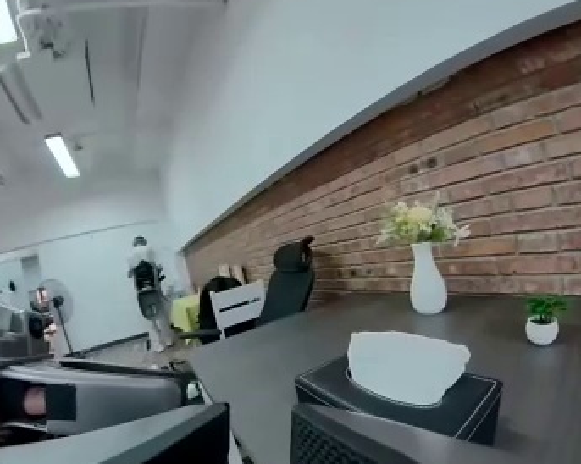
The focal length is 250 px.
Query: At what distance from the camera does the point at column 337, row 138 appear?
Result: 106.4 cm.
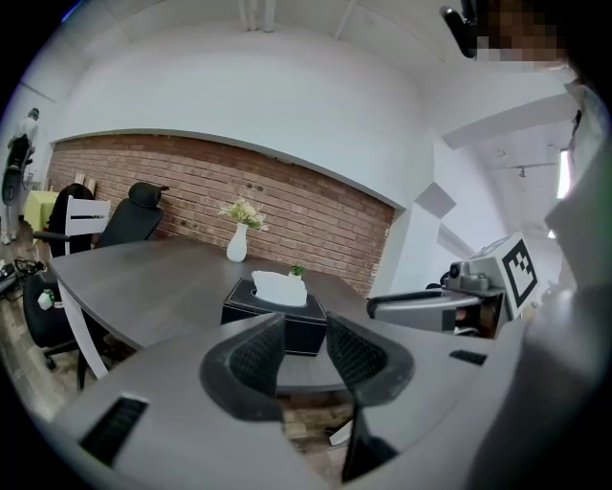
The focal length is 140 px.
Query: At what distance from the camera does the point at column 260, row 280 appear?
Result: 29.3 cm.
